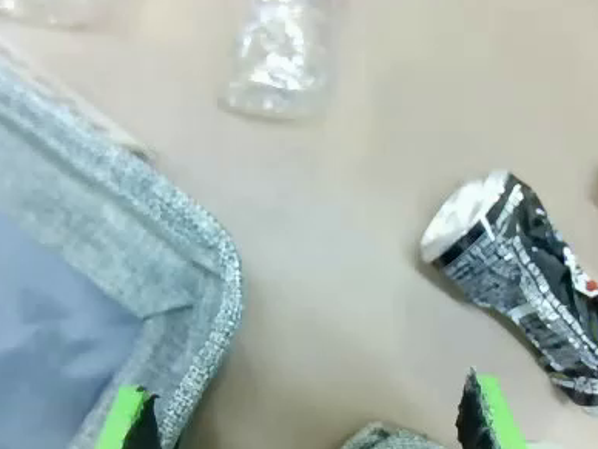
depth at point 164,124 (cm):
27
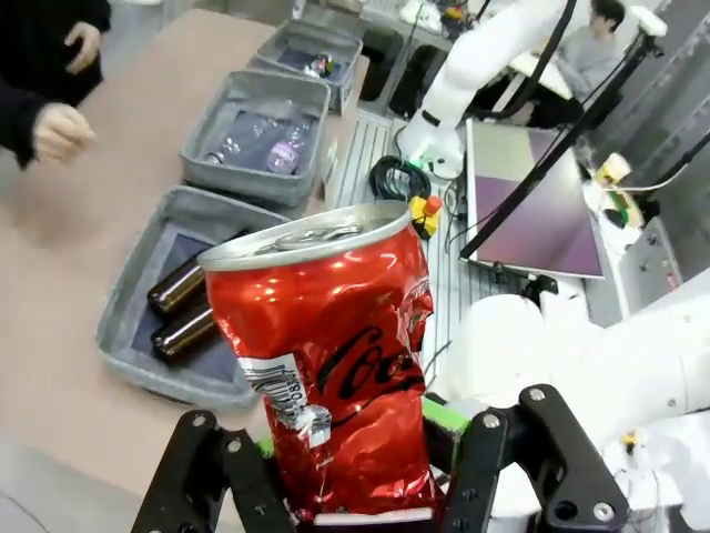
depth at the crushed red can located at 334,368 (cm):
10
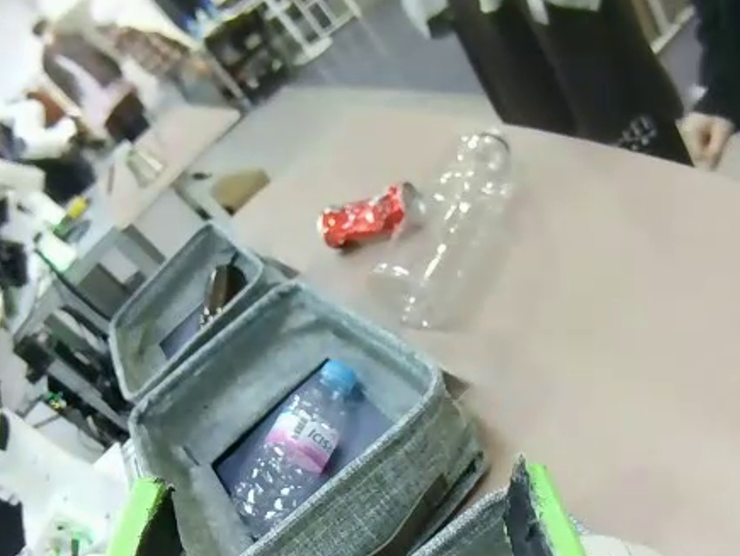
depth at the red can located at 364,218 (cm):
73
